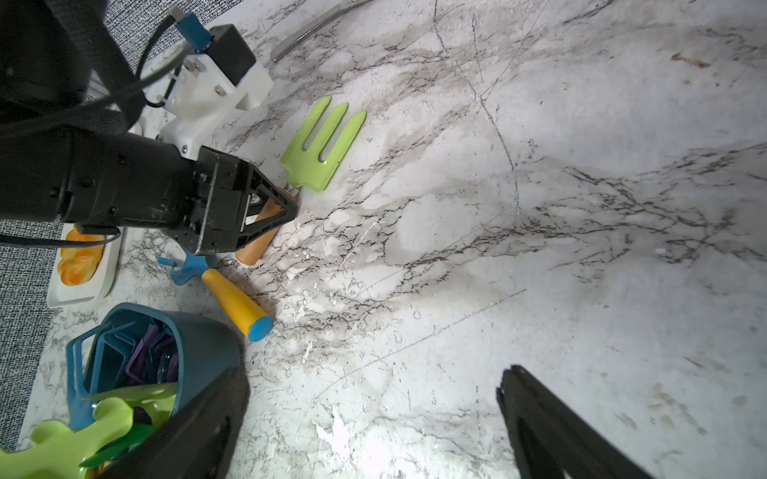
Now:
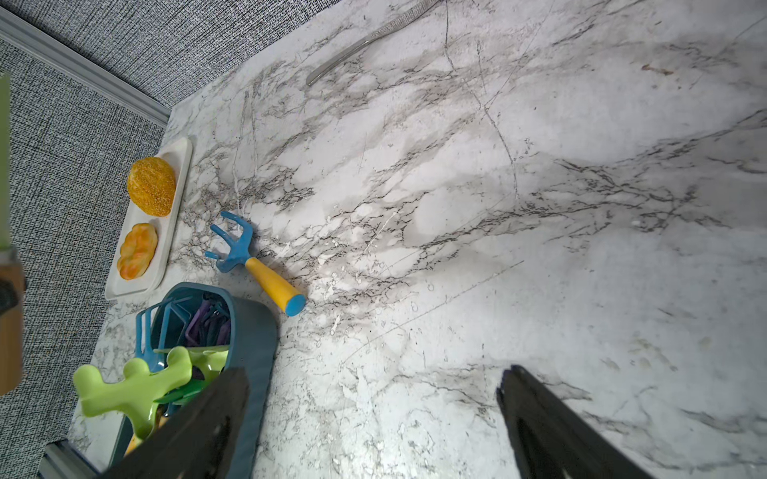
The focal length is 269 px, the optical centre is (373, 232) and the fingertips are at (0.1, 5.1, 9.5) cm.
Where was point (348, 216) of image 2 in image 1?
[321, 224]
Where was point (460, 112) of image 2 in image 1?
[452, 103]
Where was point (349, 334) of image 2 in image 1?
[323, 364]
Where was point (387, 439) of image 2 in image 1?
out of view
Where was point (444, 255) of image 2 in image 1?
[432, 277]
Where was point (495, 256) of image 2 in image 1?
[492, 282]
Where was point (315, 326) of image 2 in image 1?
[284, 352]
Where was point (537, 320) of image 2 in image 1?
[541, 362]
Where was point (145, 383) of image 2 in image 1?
[68, 441]
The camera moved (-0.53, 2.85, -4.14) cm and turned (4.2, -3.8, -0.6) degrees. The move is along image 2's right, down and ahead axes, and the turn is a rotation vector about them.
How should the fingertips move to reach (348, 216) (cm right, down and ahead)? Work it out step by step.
Match in image 1: (321, 224)
Lens distortion: small
Without the rotation = (321, 224) rotated by (-4.2, 3.8, 0.6) degrees = (339, 243)
Disparity in y = 243 − 216 = 27 px
Pixels from centre = 243 − 232 = 11 px
Depth = (focal length × move down − pixels from centre × move ahead) ÷ disparity = (269 × 2.85 − 11 × (-4.14)) ÷ 27 = (766.65 − (-45.54)) ÷ 27 = 812.19 ÷ 27 = 30.1 cm
Right of the camera ≈ -2.7 cm
Down from the camera ≈ -1.6 cm
From the fingertips = (right, down, depth) − fingertips = (-2.7, -1.6, 30.1) − (0.1, 5.1, 9.5) = (-2.8, -6.7, 20.6) cm
Between the fingers? no
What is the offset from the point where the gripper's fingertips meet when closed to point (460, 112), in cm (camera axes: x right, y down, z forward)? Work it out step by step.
Match in image 1: (452, 103)
Lens distortion: small, but non-square pixels can throw off triangulation
Depth ≈ 27.6 cm
Right of the camera ≈ 9.0 cm
Down from the camera ≈ -11.5 cm
From the fingertips = (right, down, depth) − fingertips = (9.0, -11.5, 27.6) − (0.1, 5.1, 9.5) = (8.9, -16.6, 18.1) cm
Between the fingers? no
